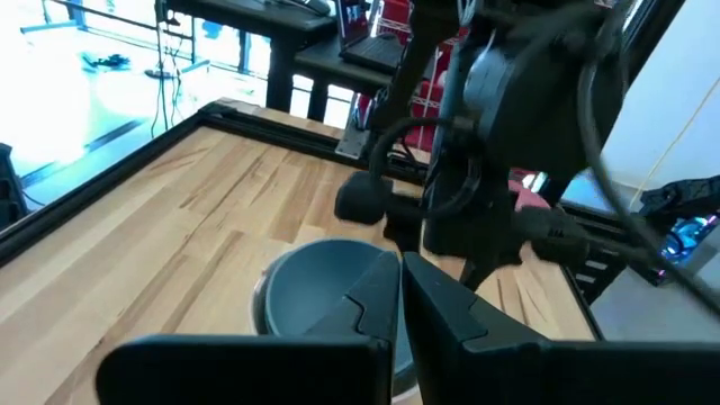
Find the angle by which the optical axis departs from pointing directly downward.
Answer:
57 degrees.
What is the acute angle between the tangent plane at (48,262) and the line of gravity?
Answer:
90 degrees.
